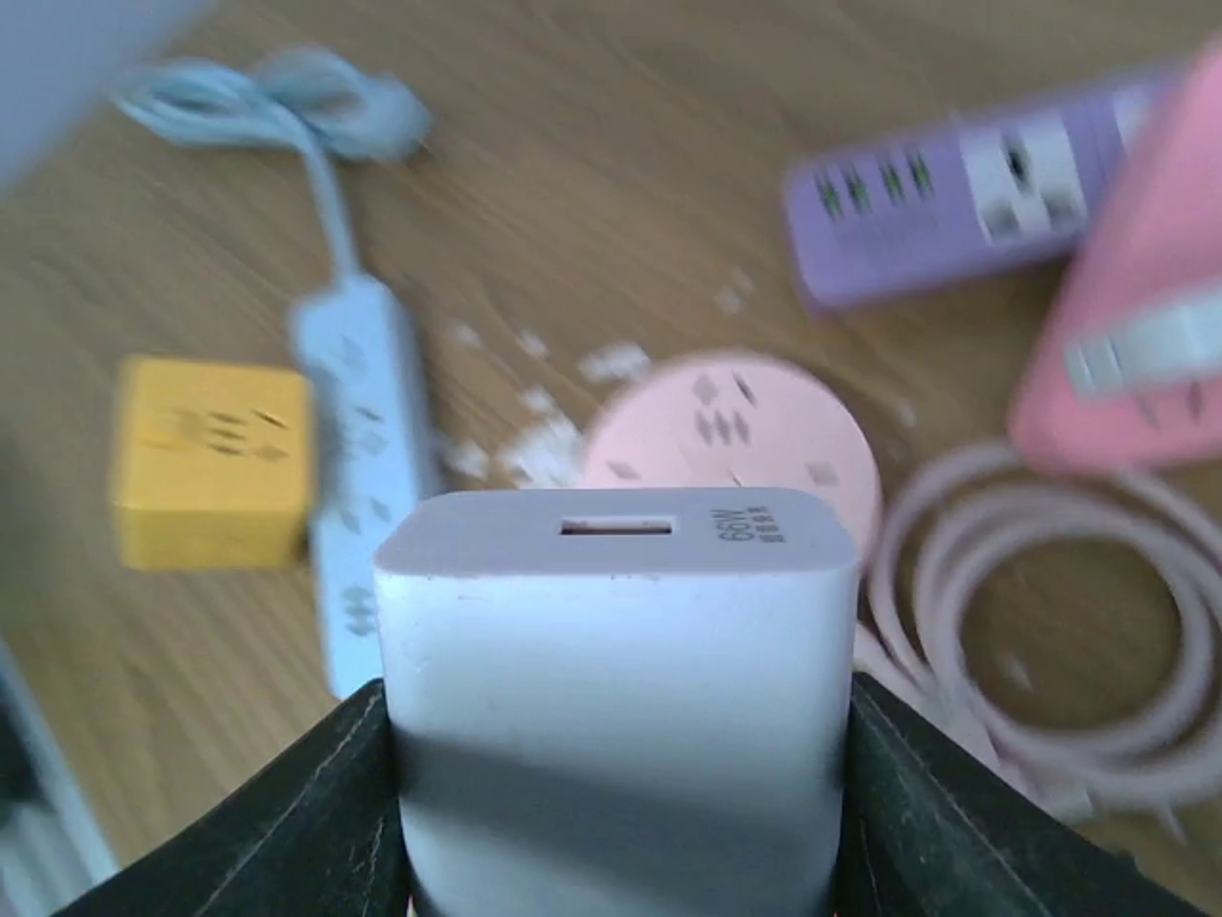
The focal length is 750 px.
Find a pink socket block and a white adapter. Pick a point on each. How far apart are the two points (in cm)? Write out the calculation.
Pink socket block: pixel (1152, 247), depth ≈ 21.4 cm
White adapter: pixel (617, 667), depth ≈ 7.3 cm
Gap in the image plane ≈ 17.6 cm
Depth gap = 21.4 - 7.3 = 14.1 cm
Straight-line distance = √(gap in the image plane² + depth gap²) = √(17.6² + 14.1²) = 22.6 cm
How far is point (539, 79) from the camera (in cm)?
38.2
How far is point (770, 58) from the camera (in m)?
0.350
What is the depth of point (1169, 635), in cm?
22.6
